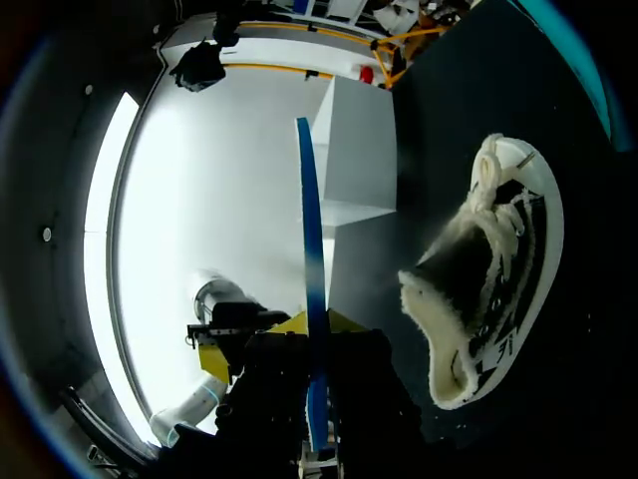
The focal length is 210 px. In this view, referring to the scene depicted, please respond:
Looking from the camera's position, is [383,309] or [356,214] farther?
[356,214]

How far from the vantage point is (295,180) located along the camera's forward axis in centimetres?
157.8

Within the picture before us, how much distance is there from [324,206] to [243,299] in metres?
0.225

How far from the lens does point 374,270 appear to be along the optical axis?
0.437 metres

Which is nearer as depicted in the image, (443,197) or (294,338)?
(294,338)

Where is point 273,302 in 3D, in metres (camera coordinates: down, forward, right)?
(0.516, 1.565, -0.366)

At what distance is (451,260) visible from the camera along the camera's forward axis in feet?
0.389

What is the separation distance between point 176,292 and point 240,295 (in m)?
1.555

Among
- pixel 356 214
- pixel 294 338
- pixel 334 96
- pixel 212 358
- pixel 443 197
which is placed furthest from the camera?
pixel 356 214

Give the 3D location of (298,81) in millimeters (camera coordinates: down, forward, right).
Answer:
(-1432, 1558, -203)

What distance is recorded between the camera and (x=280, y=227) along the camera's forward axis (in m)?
1.565

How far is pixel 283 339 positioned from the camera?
0.259ft

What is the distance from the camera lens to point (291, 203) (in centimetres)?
157.7

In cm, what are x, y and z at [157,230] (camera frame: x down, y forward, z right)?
(-5.4, 134.3, -133.3)

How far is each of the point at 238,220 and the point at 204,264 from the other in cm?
44.4

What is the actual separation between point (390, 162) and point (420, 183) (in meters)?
0.094

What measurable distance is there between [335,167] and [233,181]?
136.1 centimetres

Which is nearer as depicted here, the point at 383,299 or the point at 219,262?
the point at 383,299

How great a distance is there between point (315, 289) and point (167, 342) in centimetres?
205.5

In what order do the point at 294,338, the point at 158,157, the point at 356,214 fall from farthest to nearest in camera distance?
the point at 158,157, the point at 356,214, the point at 294,338

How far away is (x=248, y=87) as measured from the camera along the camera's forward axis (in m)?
1.472

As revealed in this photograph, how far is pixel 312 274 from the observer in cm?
9.1

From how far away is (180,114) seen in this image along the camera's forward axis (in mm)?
1346
